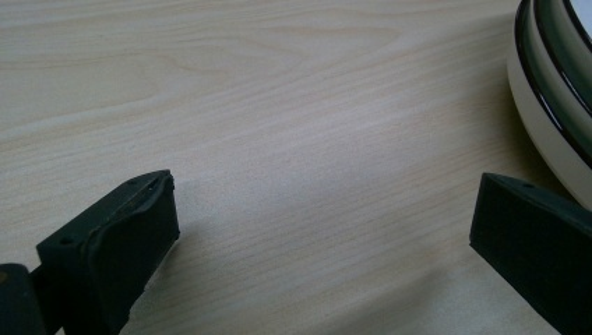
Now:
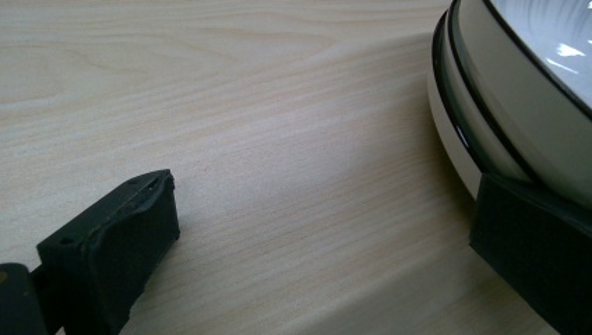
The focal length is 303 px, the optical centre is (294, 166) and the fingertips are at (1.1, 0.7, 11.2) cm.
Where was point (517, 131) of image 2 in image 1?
out of view
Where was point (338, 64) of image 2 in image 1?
[407, 56]
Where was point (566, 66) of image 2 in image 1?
out of view
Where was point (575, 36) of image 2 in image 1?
out of view
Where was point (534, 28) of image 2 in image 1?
out of view
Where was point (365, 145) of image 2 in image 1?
[439, 136]
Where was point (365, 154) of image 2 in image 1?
[440, 144]
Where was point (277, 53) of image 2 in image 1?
[345, 48]
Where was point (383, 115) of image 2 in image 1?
[456, 105]
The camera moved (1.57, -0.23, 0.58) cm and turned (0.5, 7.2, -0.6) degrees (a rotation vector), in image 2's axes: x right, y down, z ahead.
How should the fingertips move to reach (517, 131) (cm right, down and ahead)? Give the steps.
In image 1: out of view, so can't triangulate
Estimated depth ≈ 8.5 cm
Right of the camera = (x − centre x) × depth / focal length = (517 − 294) × 8.5 / 303 = 6.3 cm
Down from the camera = (y − centre y) × depth / focal length = (131 − 166) × 8.5 / 303 = -1.0 cm
Offset = (right, down, depth) − fingertips = (6.3, -1.0, 8.5) − (1.1, 0.7, 11.2) = (5.2, -1.7, -2.7) cm
Would the fingertips close on that exact spot? no
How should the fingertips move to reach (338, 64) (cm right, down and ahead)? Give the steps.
In image 1: (407, 56)
Lens distortion: small
Without the rotation = (407, 56) rotated by (-0.5, -7.2, 0.6) degrees = (366, 64)
Shift in x = 366 − 338 = 28 px
Pixels from centre = 366 − 294 = 72 px
Depth = (focal length × move right − pixels from centre × move ahead) / shift = (303 × 1.57 − 72 × 0.58) / 28 = (475.71 − 41.76) / 28 = 433.95 / 28 = 15.5 cm
Right of the camera = (x − centre x) × depth / focal length = (338 − 294) × 15.5 / 303 = 2.3 cm
Down from the camera = (y − centre y) × depth / focal length = (64 − 166) × 15.5 / 303 = -5.2 cm
Offset = (right, down, depth) − fingertips = (2.3, -5.2, 15.5) − (1.1, 0.7, 11.2) = (1.2, -5.9, 4.3) cm
Would the fingertips close on that exact spot? no
